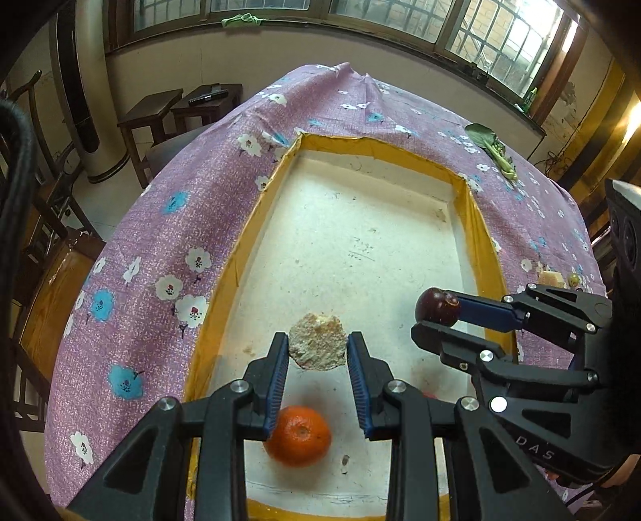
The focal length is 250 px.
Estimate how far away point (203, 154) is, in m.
0.189
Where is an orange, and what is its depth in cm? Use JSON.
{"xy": [299, 436], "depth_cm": 10.0}
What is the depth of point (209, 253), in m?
0.164
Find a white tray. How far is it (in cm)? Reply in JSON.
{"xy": [361, 224], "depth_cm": 21.0}
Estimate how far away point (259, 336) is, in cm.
14.9
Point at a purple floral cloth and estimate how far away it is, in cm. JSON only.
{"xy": [132, 248], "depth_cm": 15.3}
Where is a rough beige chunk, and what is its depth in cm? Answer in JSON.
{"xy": [317, 341], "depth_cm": 11.6}
